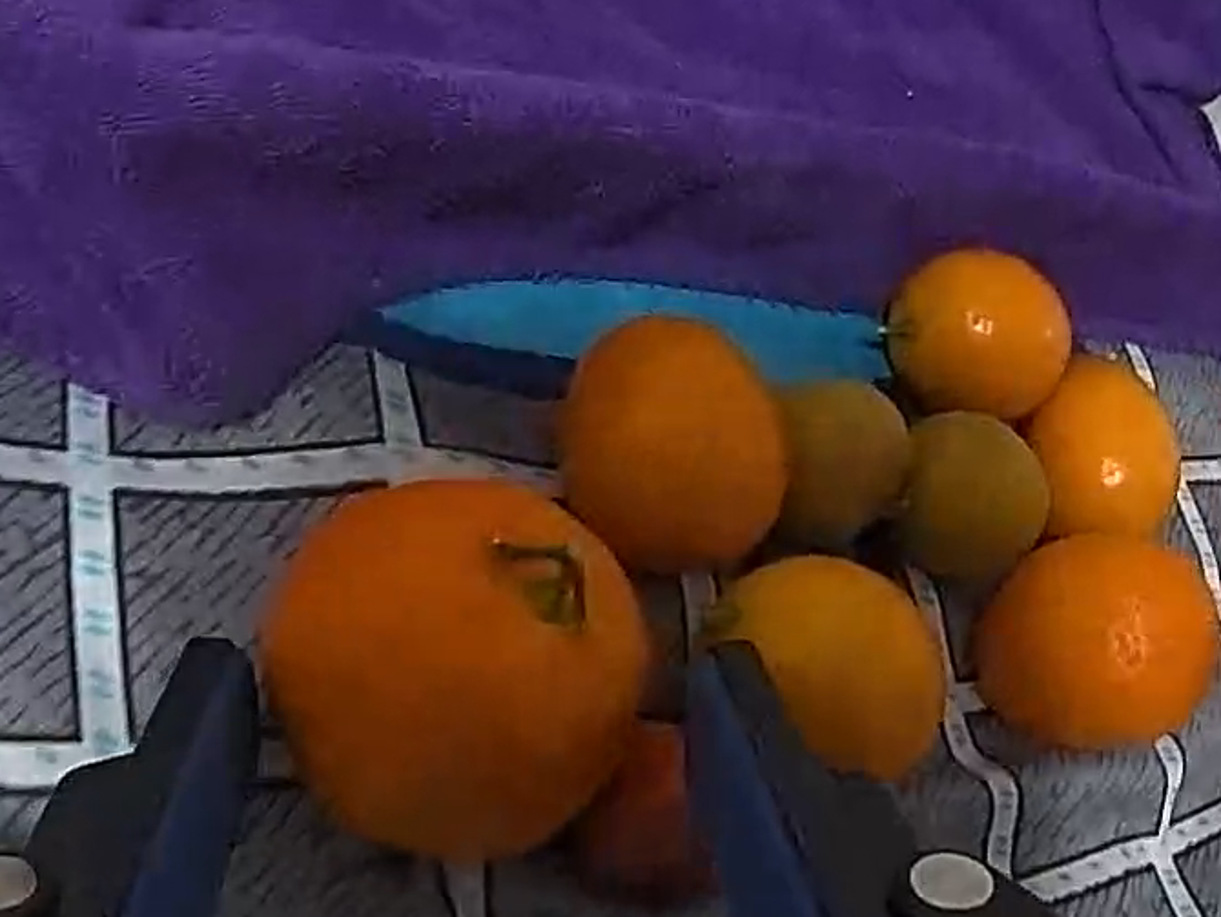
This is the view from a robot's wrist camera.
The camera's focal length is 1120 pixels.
The orange at pixel 452,651 measures 4.0 cm across.
The distance between the camera and the orange at pixel 452,651 comes out to 10.7 cm.
